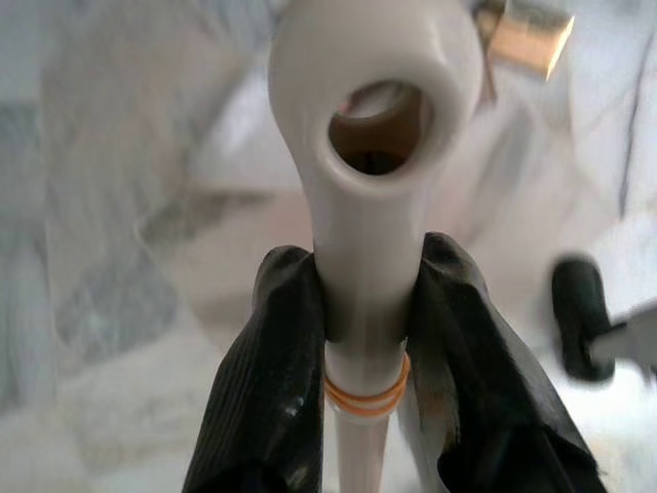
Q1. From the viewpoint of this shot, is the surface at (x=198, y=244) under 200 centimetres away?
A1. Yes

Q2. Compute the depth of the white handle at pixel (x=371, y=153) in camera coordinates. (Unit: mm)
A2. ~69 millimetres

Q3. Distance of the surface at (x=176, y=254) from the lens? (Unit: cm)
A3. ~66.7 centimetres

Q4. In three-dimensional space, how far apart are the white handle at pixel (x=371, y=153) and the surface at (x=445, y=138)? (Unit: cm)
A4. ~1.3 centimetres

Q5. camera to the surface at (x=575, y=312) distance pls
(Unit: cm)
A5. ~60.3 centimetres

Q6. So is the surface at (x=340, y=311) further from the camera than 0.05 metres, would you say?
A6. Yes

